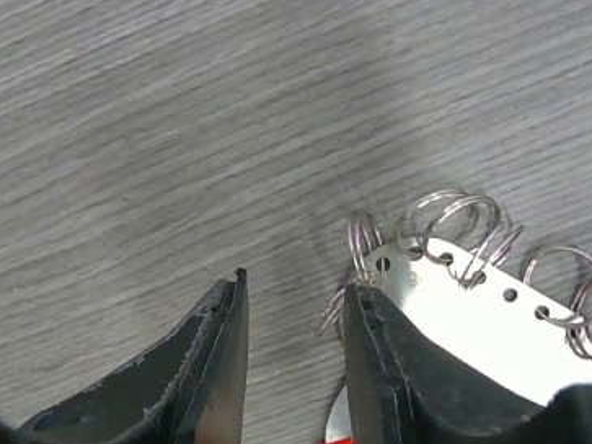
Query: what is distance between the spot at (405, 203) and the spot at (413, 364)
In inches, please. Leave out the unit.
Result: 3.5
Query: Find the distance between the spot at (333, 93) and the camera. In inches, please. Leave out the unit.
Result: 6.9
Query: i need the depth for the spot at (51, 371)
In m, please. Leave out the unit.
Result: 0.190
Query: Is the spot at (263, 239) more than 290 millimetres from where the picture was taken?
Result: no
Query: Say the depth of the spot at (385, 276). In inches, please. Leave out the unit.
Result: 7.0
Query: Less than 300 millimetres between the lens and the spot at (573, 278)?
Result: yes
